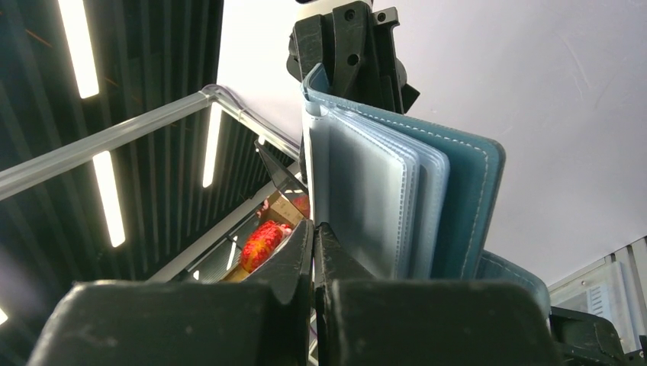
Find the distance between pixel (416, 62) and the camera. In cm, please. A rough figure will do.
Looks like 59 centimeters.

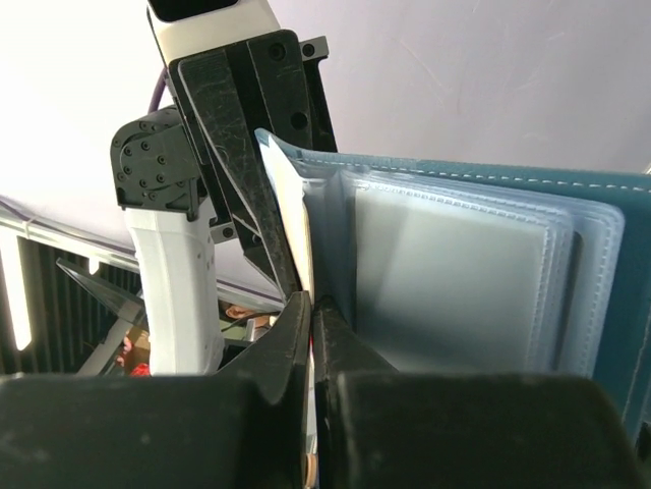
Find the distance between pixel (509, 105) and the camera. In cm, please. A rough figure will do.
Looks like 56 centimeters.

